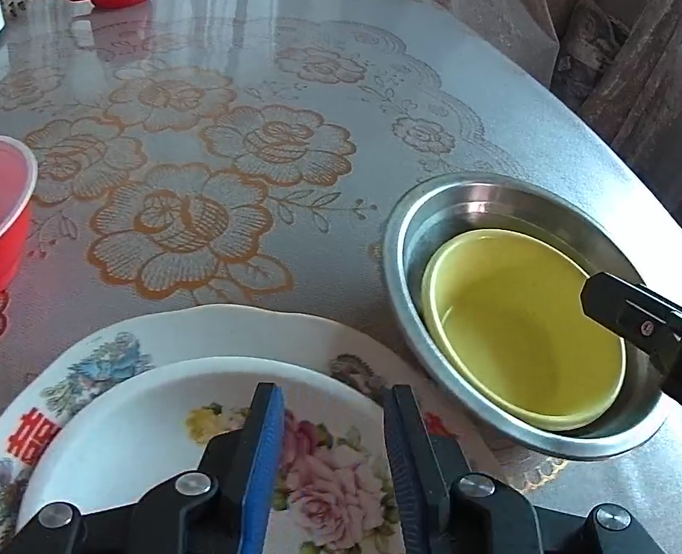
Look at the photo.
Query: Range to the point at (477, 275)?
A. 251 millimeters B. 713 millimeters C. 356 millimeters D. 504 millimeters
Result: A
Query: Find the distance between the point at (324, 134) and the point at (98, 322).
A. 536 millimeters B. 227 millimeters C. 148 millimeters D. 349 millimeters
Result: B
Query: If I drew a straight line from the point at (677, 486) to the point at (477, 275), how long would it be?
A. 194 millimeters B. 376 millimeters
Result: A
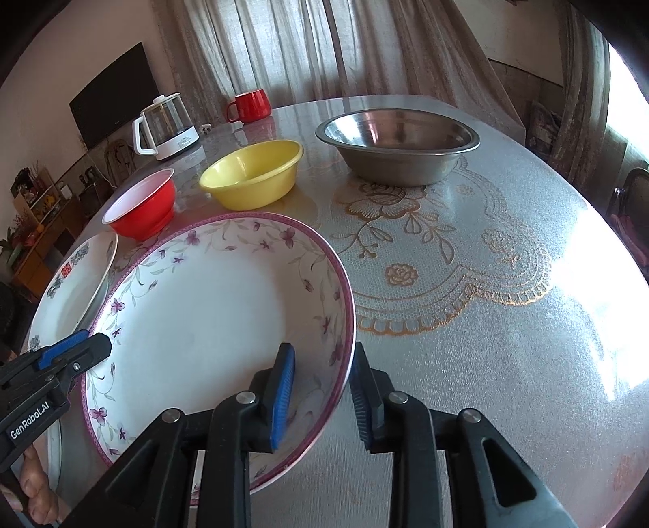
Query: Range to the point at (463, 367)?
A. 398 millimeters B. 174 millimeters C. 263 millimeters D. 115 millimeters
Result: D
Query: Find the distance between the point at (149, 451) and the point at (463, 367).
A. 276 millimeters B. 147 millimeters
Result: B
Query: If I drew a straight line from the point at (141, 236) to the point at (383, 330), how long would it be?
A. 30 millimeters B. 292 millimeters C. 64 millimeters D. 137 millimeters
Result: B
